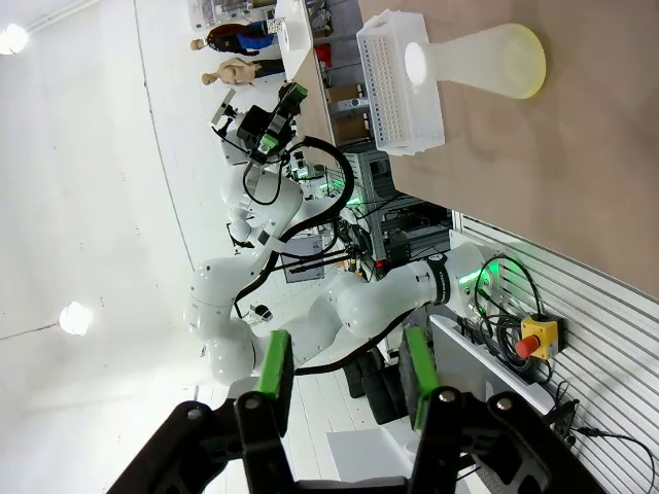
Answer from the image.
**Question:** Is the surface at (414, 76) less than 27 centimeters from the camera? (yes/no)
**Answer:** No

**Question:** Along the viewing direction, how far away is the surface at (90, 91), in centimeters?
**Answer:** 357.2 centimeters

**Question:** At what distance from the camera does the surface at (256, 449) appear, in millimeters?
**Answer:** 87 millimeters

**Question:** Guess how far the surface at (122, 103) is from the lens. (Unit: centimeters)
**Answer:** 374.7 centimeters

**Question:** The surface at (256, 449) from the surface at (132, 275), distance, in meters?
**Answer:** 4.886 meters

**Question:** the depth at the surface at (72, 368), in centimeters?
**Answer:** 393.6 centimeters

